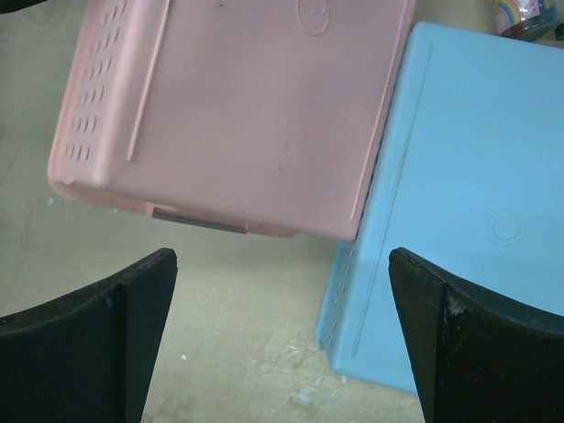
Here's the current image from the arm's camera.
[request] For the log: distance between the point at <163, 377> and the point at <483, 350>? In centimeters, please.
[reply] 35.2 centimeters
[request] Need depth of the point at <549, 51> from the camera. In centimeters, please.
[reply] 25.2 centimeters
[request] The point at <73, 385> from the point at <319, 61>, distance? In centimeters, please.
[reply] 20.8 centimeters
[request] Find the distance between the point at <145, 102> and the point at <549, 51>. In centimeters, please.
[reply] 27.4 centimeters
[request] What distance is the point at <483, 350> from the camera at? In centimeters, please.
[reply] 7.8 centimeters
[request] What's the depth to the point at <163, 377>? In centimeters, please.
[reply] 35.8 centimeters
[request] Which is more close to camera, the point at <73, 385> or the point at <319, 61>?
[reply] The point at <73, 385>
